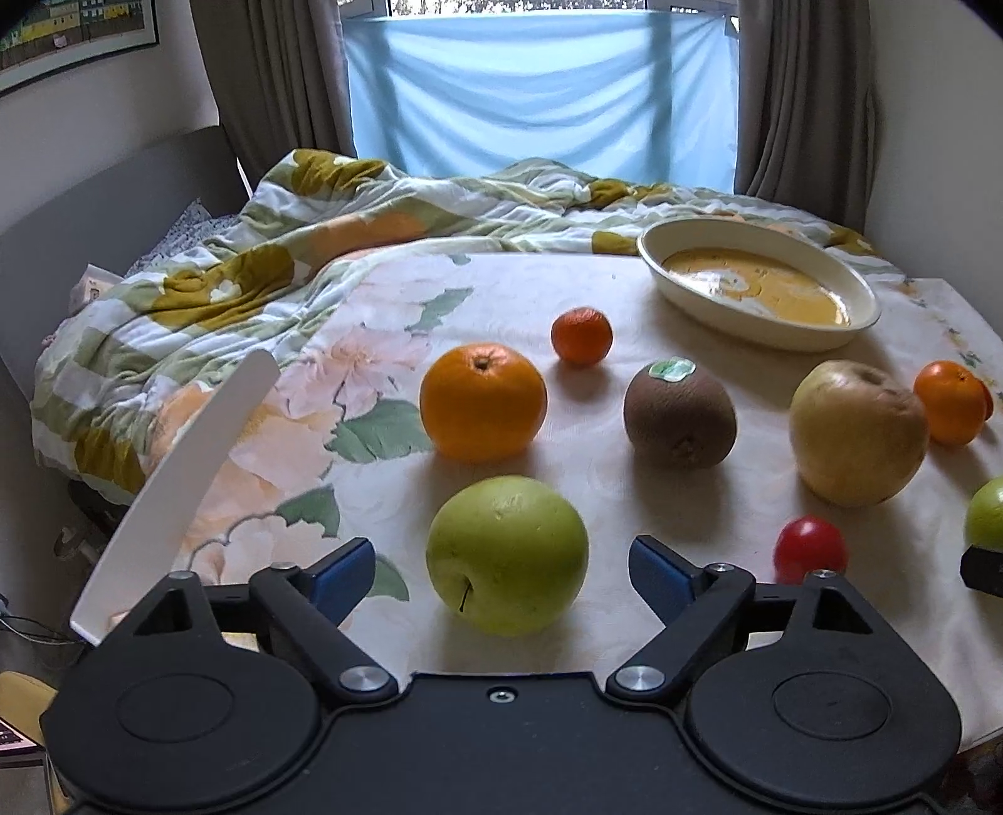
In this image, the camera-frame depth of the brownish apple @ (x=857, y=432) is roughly 147mm.
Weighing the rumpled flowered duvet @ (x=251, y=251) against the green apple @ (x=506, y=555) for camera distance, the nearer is the green apple.
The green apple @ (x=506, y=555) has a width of 52mm.
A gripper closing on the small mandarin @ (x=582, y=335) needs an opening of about 35mm.
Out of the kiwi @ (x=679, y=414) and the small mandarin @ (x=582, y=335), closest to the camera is the kiwi.
